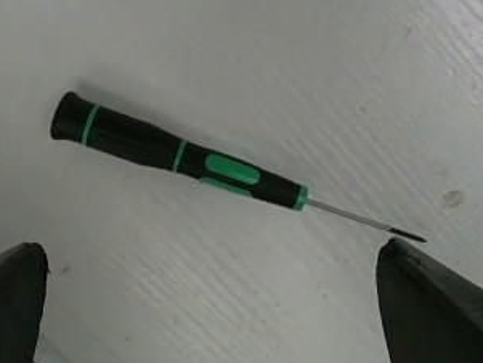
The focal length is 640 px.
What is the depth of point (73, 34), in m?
0.24
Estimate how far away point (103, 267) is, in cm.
25.6
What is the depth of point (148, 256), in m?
0.25
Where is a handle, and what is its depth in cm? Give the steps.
Location: (87, 124)
Endpoints: (54, 113), (307, 188)
Size in the image = sqrt((307 - 54)^2 + (188 - 113)^2) = 264 px
Physical size: about 9.7 cm
Distance = focal length * physical size / size in the image = 640 * 9.7 / 264 = 23.5 cm
